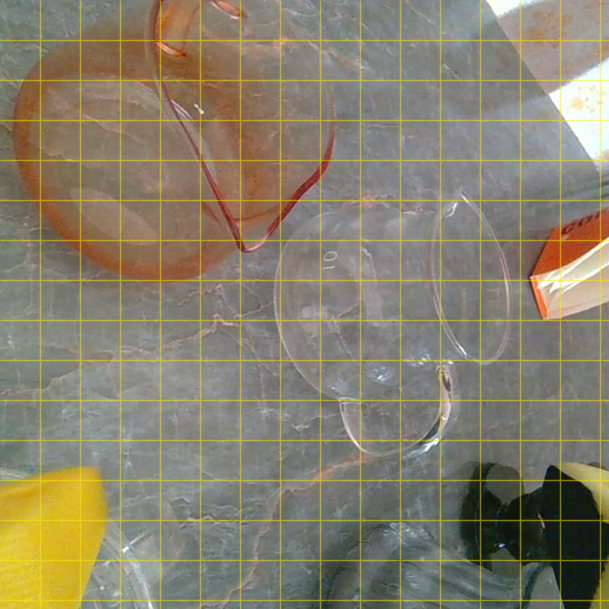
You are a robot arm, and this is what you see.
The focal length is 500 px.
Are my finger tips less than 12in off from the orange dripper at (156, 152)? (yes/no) Yes.
